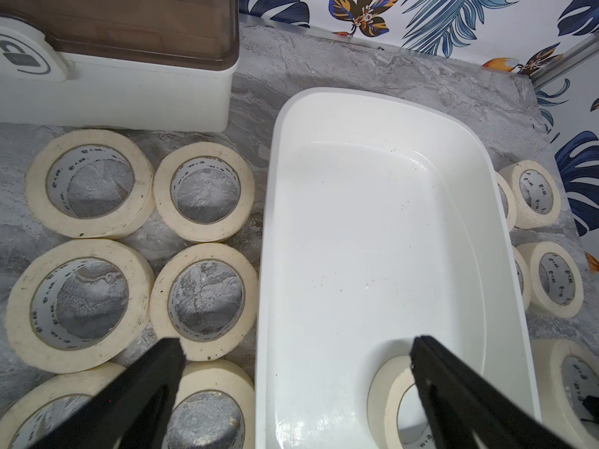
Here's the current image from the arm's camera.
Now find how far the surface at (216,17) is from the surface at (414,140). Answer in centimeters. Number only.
32.8
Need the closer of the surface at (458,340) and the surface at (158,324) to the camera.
surface at (158,324)
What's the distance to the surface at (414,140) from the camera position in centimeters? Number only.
40.1
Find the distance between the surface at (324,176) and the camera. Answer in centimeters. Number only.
38.3
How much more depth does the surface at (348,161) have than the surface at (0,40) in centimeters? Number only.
23.1
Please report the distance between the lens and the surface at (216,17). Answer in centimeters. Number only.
19.4
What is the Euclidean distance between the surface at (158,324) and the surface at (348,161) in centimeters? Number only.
32.4
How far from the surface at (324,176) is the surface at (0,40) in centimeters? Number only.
33.2
